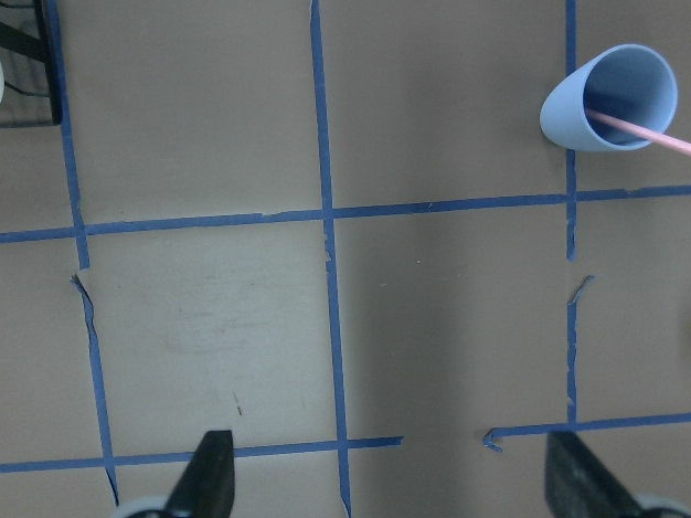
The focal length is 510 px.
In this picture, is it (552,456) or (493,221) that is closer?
(552,456)

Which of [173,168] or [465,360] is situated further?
[465,360]

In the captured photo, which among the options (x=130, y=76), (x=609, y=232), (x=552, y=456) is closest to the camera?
(x=552, y=456)

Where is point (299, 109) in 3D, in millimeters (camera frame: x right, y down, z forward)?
(-44, -142, 486)

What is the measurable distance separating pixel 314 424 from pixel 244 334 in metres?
0.119

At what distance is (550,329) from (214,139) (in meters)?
0.384

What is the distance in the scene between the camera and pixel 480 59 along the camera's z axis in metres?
0.485

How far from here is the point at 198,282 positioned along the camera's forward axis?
1.660ft

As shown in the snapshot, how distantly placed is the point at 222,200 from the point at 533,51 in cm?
33.1

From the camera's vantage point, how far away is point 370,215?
0.502m

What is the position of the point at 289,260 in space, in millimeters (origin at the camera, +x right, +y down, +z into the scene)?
(-55, 1, 505)

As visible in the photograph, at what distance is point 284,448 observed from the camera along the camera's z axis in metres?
0.532

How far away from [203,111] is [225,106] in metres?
0.021

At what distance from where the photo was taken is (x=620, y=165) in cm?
50.2

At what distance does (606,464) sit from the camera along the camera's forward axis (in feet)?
1.781

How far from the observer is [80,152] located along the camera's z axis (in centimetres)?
48.6

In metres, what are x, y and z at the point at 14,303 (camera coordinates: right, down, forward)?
(-0.326, 0.044, 0.504)

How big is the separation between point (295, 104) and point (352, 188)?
9.6cm

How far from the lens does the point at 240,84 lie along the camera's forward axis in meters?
0.482

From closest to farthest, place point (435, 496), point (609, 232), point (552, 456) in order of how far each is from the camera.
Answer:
point (552, 456), point (609, 232), point (435, 496)

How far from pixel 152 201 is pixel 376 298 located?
23.9 centimetres

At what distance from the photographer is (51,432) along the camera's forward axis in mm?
523
